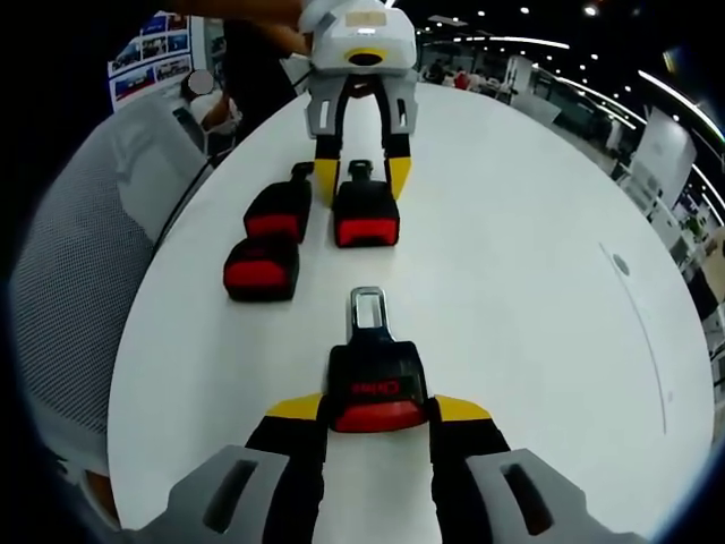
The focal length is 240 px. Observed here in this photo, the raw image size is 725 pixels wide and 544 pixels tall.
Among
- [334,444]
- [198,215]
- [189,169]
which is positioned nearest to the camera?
[334,444]

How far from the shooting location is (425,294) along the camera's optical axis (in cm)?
17.2

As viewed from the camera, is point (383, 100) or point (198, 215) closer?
point (383, 100)

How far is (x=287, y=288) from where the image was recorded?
0.504 feet

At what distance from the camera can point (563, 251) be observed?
0.691 feet

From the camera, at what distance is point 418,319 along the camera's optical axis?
16.0 cm

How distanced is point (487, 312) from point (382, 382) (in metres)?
0.10

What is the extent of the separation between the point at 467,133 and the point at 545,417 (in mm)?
528

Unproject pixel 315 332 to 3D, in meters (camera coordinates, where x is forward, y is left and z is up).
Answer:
(0.152, 0.035, -0.034)

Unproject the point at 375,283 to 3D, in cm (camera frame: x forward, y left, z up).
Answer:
(17.7, -0.5, -0.2)

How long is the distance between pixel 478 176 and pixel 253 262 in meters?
0.30

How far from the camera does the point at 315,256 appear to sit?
19.1 centimetres

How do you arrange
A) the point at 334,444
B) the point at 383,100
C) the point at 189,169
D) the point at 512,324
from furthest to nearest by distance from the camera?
the point at 189,169 → the point at 383,100 → the point at 512,324 → the point at 334,444

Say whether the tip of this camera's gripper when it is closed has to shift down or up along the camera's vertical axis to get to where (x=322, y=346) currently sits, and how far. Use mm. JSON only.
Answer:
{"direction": "up", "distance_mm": 20}

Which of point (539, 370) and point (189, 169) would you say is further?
point (189, 169)

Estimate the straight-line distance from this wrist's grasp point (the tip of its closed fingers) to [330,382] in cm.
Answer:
3.0

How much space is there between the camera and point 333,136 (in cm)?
18.4

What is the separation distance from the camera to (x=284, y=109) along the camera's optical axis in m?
0.53

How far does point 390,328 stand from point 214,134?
69.32 inches

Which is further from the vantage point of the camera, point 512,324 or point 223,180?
point 223,180

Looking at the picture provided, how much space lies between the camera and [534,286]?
0.18 meters

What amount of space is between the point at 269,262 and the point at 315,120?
0.13 meters

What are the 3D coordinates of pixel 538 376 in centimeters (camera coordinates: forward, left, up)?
(13.1, -12.2, -6.9)

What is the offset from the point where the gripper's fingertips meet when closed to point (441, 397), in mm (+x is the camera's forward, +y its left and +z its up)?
(-29, -29, 9)

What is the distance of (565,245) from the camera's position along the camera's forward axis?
21.7 cm

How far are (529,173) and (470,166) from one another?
0.13 metres

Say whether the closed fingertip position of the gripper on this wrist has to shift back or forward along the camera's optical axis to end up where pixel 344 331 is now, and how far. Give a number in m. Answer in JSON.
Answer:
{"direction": "forward", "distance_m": 0.028}
